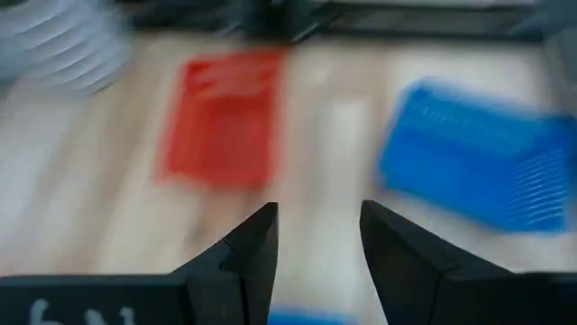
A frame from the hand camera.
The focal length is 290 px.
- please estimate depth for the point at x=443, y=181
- About 32 centimetres
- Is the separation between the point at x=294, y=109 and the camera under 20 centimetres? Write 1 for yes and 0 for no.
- 0
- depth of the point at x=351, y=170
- About 33 centimetres
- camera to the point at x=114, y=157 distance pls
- About 35 centimetres
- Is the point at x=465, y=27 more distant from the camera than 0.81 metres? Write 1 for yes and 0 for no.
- 0
